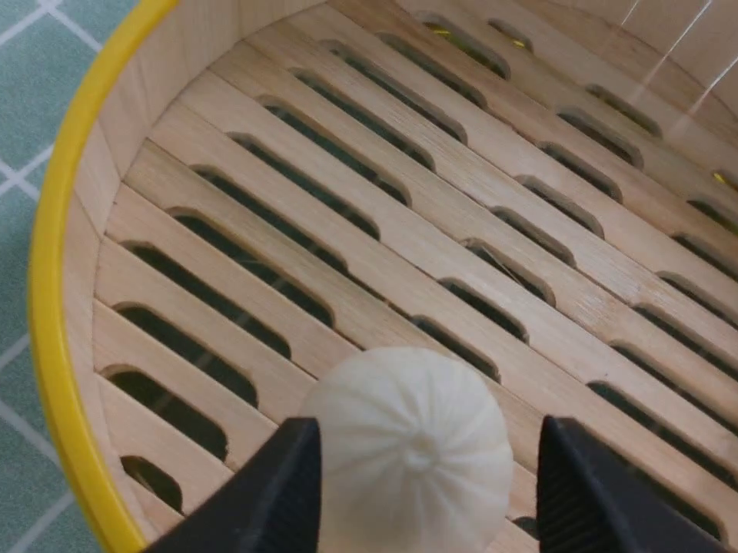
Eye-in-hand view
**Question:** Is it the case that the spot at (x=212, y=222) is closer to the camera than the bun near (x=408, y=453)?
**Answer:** no

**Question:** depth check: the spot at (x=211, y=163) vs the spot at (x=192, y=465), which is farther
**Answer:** the spot at (x=211, y=163)

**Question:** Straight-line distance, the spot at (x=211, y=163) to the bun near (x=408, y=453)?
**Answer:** 4 inches

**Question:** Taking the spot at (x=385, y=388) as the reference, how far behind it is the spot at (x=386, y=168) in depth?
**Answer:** 2 inches

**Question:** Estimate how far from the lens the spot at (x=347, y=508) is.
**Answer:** 6 inches

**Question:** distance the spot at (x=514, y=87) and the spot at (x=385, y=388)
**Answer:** 5 inches

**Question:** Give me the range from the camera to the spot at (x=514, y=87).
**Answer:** 9 inches

